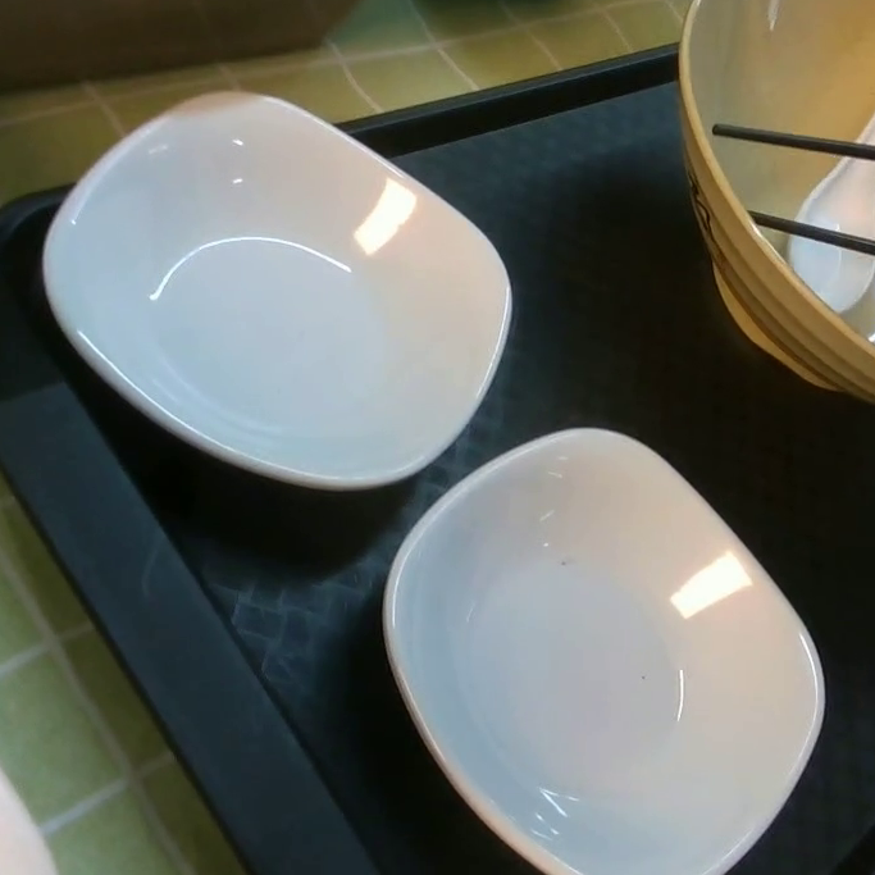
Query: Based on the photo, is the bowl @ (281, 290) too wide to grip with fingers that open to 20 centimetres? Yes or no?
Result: no
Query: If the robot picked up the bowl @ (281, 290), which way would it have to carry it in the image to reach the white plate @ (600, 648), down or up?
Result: down
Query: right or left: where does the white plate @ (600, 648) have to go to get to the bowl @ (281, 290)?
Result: left
